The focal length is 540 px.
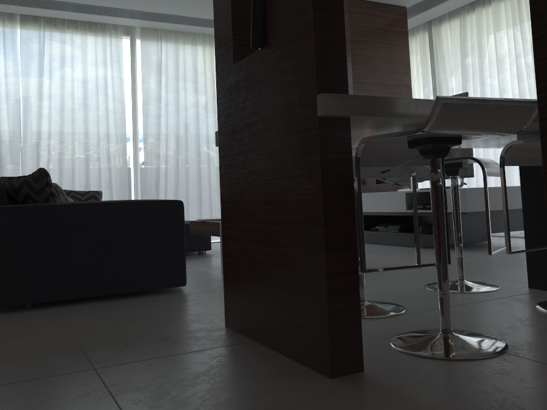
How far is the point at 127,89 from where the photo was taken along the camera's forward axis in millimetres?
6203

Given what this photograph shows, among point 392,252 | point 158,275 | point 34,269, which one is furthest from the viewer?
point 392,252

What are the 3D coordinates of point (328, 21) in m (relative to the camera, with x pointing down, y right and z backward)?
(-0.52, 0.15, -1.47)

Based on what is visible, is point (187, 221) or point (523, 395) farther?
point (187, 221)

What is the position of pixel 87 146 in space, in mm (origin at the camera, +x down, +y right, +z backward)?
(-643, -2058, -5849)

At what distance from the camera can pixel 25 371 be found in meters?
1.63

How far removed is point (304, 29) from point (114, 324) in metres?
1.42

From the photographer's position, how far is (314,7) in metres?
1.45

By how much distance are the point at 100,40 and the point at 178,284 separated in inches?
161

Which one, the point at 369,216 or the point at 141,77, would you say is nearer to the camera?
the point at 369,216

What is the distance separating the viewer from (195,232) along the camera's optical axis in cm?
409

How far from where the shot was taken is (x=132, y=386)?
1.46m

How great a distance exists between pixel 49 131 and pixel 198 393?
16.5 feet

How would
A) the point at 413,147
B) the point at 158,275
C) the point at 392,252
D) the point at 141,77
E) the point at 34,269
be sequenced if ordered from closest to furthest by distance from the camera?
1. the point at 413,147
2. the point at 34,269
3. the point at 158,275
4. the point at 392,252
5. the point at 141,77

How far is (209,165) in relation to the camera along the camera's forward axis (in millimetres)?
6494

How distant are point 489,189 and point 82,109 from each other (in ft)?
13.9

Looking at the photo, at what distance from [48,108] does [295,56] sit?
4.89m

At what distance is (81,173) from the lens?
5.89m

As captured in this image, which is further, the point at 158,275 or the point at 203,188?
the point at 203,188

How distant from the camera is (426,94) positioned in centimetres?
658

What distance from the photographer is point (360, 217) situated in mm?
1851

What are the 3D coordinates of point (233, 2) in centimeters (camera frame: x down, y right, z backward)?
(-75, -15, -194)

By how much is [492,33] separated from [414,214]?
4459 mm
